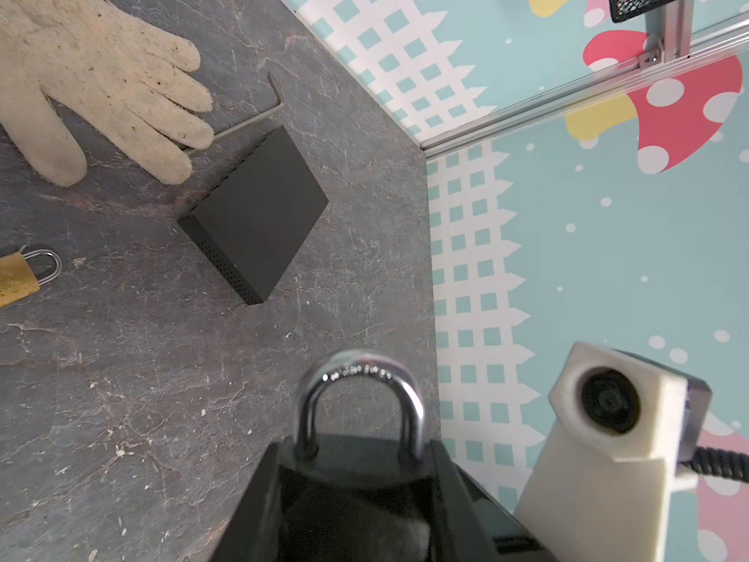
Question: Between the black box and the hex key, which is at greater depth?
Answer: hex key

Question: How wide is the black box where the fingers would close on it in cm?
Answer: 10.0

Question: Where along the depth axis is the black padlock, counting from the camera in cm?
Answer: 7.7

